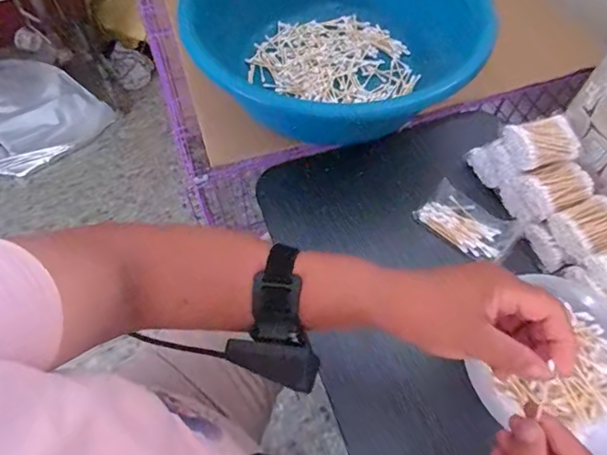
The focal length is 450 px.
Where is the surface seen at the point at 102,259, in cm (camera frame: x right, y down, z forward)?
(-14.5, 2.2, 31.9)

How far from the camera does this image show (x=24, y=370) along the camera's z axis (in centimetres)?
22.4

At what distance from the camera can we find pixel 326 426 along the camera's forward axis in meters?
0.935

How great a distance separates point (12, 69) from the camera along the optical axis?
1.209 metres

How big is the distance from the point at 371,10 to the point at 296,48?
14.0cm

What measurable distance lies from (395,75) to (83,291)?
1.844 ft

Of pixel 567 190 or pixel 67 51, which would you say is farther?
pixel 67 51

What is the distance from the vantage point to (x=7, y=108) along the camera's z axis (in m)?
1.180

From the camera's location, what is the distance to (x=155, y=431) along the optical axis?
0.277 m

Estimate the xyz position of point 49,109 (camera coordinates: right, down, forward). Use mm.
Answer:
(-714, -333, 1209)

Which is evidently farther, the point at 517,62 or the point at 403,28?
the point at 517,62

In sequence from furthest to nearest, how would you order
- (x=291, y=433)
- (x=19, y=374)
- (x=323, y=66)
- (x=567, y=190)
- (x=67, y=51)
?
(x=67, y=51) → (x=291, y=433) → (x=323, y=66) → (x=567, y=190) → (x=19, y=374)

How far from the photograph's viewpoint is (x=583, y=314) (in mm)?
490

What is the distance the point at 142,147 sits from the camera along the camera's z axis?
4.134 feet

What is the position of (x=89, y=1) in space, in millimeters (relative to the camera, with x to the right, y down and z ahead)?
(-626, -661, 1246)

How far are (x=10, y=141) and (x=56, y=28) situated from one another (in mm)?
398

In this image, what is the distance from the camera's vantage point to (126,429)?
0.257 m

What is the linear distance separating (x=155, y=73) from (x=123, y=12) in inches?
7.58

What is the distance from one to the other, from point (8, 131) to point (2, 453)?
1.237 meters

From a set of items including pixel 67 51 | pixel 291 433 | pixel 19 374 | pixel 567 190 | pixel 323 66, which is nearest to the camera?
pixel 19 374

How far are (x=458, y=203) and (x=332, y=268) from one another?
1.032 ft

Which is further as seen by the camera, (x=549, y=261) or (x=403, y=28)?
(x=403, y=28)

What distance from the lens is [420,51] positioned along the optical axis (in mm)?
698
